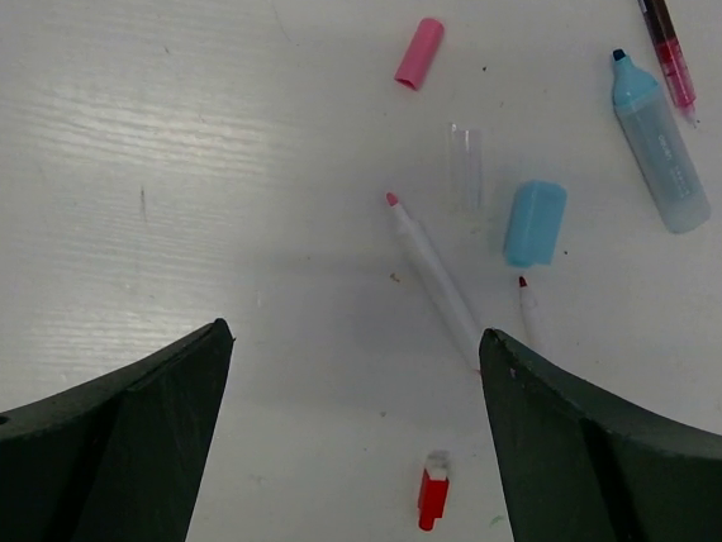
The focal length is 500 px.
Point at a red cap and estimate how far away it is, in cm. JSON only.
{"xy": [411, 72], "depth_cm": 23.2}
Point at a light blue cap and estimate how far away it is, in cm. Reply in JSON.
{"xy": [537, 210], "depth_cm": 24.6}
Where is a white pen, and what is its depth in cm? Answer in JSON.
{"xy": [530, 307], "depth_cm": 27.1}
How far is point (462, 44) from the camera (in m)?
0.24
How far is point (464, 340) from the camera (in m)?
0.27
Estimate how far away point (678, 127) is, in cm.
26.3
